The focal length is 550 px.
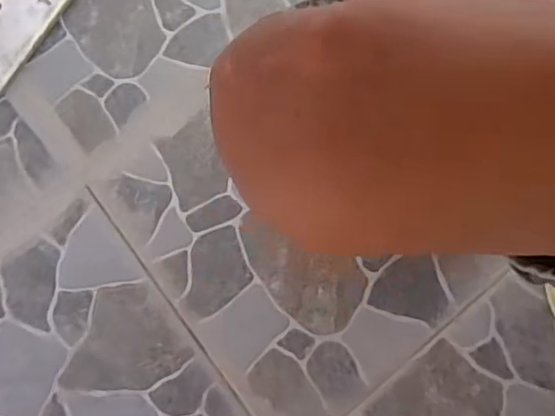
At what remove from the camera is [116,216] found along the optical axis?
2.168ft

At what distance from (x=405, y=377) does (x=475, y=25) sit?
485 millimetres

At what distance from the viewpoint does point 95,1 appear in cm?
72.1

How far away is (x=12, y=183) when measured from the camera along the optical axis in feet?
2.203

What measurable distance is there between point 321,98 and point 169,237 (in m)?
0.493

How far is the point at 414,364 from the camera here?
24.59 inches

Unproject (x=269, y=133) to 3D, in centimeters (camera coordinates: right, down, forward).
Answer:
(-0.3, -2.7, 19.7)

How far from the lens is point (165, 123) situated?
68.7cm

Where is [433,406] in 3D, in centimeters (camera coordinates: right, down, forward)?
(16.5, 20.8, 61.2)

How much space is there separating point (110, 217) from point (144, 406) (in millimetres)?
214

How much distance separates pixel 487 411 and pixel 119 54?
60.3 centimetres

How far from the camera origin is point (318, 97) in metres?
0.190

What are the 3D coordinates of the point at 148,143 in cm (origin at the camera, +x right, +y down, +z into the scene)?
(-16.0, -8.2, 68.1)

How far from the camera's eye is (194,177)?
2.201 ft

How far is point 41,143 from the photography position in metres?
0.684

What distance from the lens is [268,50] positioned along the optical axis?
0.195 meters
